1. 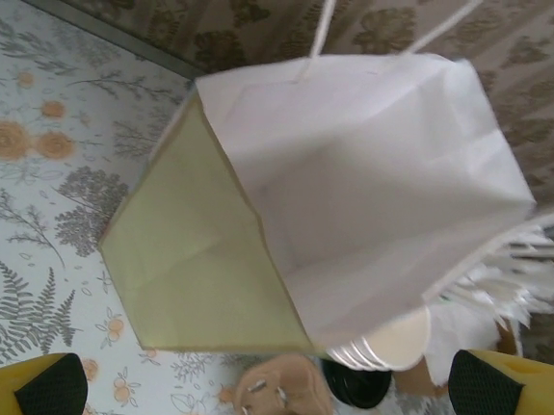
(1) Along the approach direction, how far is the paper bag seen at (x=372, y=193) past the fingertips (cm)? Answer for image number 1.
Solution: 26.0
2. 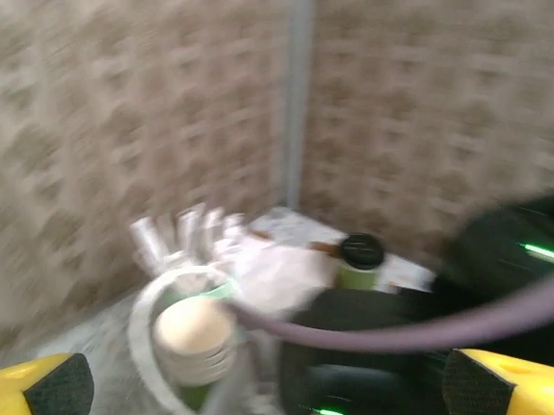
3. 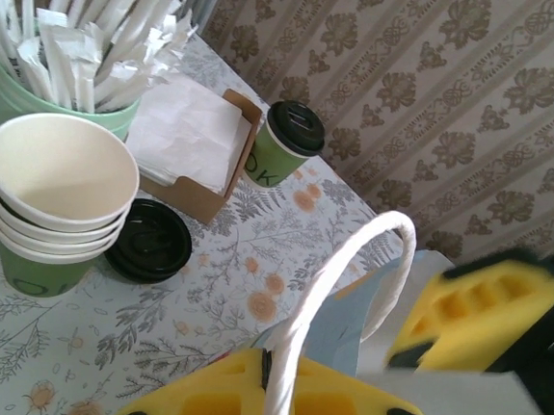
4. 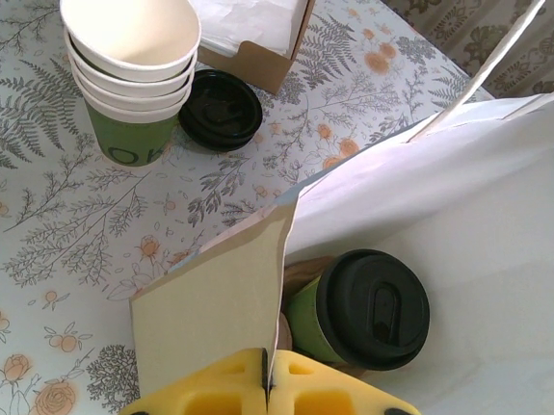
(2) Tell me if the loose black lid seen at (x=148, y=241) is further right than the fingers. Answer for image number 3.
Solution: no
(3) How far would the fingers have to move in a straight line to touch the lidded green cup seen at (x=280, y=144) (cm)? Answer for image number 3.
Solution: 41.3
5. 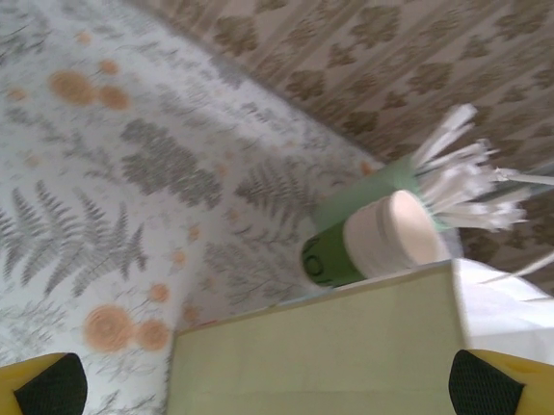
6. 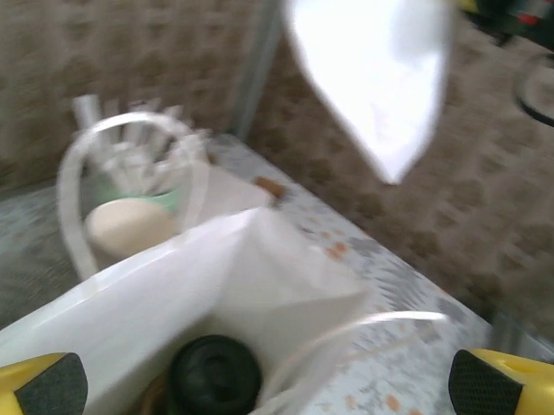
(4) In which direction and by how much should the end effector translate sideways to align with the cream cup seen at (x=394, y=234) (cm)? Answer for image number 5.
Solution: 13.1 to the right
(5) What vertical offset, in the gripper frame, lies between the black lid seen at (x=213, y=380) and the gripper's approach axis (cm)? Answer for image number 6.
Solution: 19.2 down
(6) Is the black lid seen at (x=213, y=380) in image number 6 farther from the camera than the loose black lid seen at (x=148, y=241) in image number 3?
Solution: no
